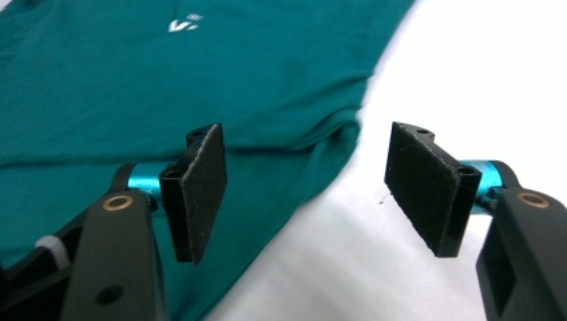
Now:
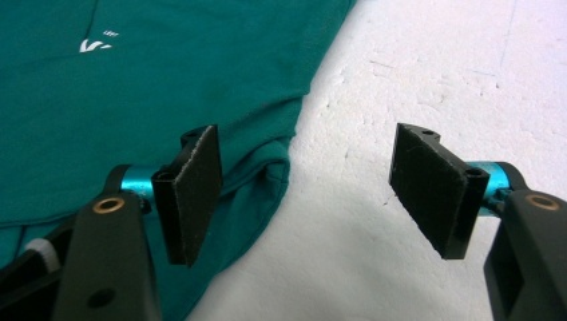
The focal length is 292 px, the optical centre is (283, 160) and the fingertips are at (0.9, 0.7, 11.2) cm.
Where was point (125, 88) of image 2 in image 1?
[213, 62]
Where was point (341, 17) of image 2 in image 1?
[401, 15]
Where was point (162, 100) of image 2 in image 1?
[246, 74]
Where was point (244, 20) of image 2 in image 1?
[314, 12]
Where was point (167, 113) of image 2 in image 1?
[251, 83]
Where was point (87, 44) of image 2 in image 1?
[177, 24]
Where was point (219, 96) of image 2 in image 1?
[297, 73]
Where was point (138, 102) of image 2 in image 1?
[225, 74]
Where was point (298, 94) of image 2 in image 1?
[366, 74]
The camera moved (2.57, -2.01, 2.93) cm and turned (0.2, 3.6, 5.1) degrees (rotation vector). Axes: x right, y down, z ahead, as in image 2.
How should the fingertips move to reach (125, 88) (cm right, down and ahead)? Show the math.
In image 1: (213, 62)
Lens distortion: small
Corrected for the turn = (213, 62) rotated by (-0.2, -3.6, -5.1) degrees = (185, 69)
Shift in x = 185 - 125 = 60 px
Pixels from centre = 185 - 283 = -98 px
Depth = (focal length · move right - pixels from centre · move ahead) / shift = (292 · 2.57 - (-98) · 2.93) / 60 = (750.44 - (-287.14)) / 60 = 1037.58 / 60 = 17.3 cm
Right of the camera = (x - centre x) · depth / focal length = (125 - 283) · 17.3 / 292 = -9.4 cm
Down from the camera = (y - centre y) · depth / focal length = (88 - 160) · 17.3 / 292 = -4.3 cm
From the fingertips = (right, down, depth) - fingertips = (-9.4, -4.3, 17.3) - (0.9, 0.7, 11.2) = (-10.3, -5.0, 6.1) cm
Between the fingers? no
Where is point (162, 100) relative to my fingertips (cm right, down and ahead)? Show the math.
In image 1: (246, 74)
Lens distortion: small
Corrected for the turn = (246, 74) rotated by (-0.2, -3.6, -5.1) degrees = (220, 79)
Shift in x = 220 - 162 = 58 px
Pixels from centre = 220 - 283 = -63 px
Depth = (focal length · move right - pixels from centre · move ahead) / shift = (292 · 2.57 - (-63) · 2.93) / 58 = (750.44 - (-184.59)) / 58 = 935.03 / 58 = 16.1 cm
Right of the camera = (x - centre x) · depth / focal length = (162 - 283) · 16.1 / 292 = -6.7 cm
Down from the camera = (y - centre y) · depth / focal length = (100 - 160) · 16.1 / 292 = -3.3 cm
From the fingertips = (right, down, depth) - fingertips = (-6.7, -3.3, 16.1) - (0.9, 0.7, 11.2) = (-7.6, -4.0, 4.9) cm
Between the fingers? no
